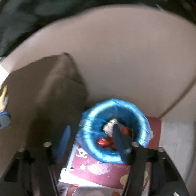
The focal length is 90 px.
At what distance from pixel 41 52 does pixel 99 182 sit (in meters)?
0.723

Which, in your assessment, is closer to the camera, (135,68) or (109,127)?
(135,68)

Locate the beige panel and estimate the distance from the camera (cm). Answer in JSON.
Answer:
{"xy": [121, 67], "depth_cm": 22.5}

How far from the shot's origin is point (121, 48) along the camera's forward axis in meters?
0.172

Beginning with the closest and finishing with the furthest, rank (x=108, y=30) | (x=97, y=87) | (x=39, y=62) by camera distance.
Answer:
(x=108, y=30) < (x=39, y=62) < (x=97, y=87)

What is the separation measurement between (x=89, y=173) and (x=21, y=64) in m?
0.726

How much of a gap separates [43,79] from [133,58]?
8.33 inches

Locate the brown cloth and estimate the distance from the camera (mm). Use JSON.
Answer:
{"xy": [42, 98], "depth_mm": 169}

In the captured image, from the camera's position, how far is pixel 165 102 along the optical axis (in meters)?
0.295

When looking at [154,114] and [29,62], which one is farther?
[154,114]

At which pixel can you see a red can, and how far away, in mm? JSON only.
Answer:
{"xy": [104, 142], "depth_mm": 385}

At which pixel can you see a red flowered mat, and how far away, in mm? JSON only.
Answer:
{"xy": [106, 167], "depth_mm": 454}

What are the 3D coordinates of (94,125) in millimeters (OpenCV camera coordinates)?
(-12, 110, 355)

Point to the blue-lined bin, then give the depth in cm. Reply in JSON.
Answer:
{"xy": [143, 120], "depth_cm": 29.2}

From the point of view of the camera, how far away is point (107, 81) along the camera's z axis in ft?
0.965

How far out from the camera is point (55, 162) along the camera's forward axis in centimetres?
5.9

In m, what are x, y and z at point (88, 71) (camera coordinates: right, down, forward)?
(-0.027, -0.080, 0.271)

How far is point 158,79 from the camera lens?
0.703 ft

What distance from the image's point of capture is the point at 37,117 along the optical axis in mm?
153

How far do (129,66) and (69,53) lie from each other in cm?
15.5

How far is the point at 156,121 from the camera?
516mm

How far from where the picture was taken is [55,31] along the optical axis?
15.4cm
